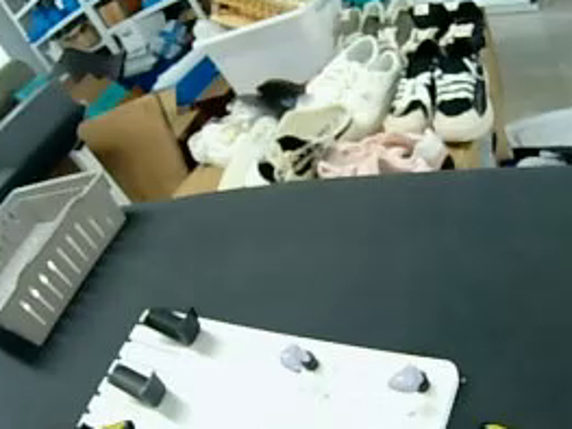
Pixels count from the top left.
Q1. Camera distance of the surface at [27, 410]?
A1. approx. 41.6 centimetres

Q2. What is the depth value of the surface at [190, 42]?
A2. approx. 346.4 centimetres

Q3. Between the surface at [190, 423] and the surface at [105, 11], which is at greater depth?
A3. the surface at [105, 11]

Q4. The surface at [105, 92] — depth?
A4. approx. 311.1 centimetres

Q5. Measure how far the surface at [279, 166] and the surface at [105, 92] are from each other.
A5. approx. 271.4 centimetres

